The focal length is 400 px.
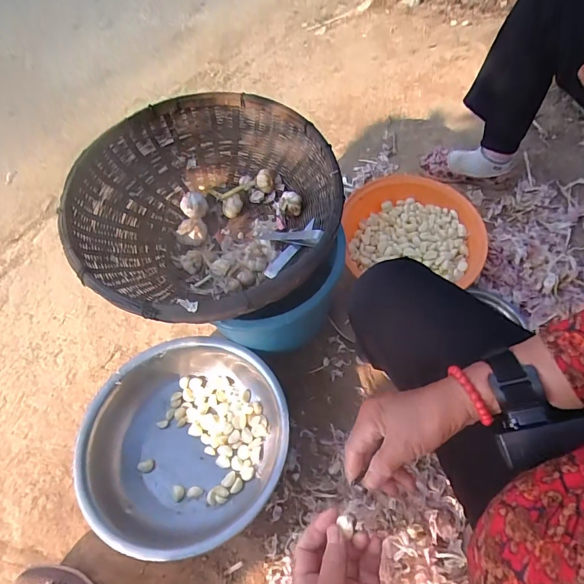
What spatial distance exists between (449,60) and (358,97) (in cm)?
24.2

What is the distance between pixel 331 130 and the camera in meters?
1.109

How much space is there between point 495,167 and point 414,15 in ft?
1.627

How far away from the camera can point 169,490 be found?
0.720 metres

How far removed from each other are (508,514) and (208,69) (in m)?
1.505

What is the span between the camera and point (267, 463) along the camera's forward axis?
0.735 meters

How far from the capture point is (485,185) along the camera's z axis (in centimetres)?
94.6

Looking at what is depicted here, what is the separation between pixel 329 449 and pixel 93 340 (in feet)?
1.910

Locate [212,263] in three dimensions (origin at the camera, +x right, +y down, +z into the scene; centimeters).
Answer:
(-12.9, -4.6, 64.2)

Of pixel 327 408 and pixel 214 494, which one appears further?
pixel 327 408

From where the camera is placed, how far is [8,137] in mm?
1318

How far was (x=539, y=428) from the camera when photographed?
1.086ft

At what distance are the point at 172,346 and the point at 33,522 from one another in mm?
377

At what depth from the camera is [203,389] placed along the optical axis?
2.673ft

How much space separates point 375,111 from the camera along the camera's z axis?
3.631ft

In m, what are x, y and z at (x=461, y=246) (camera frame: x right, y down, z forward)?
(0.363, -0.098, 0.848)

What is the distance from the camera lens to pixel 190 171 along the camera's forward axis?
0.729m

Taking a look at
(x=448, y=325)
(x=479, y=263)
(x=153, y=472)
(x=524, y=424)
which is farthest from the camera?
(x=479, y=263)

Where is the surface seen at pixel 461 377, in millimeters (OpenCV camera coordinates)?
(147, 74, 344)

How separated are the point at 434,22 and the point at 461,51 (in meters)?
0.133

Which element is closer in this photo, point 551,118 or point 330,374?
point 330,374

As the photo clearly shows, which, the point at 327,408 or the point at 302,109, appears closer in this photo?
the point at 327,408

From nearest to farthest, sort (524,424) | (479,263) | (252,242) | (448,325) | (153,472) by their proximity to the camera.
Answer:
1. (524,424)
2. (448,325)
3. (252,242)
4. (153,472)
5. (479,263)
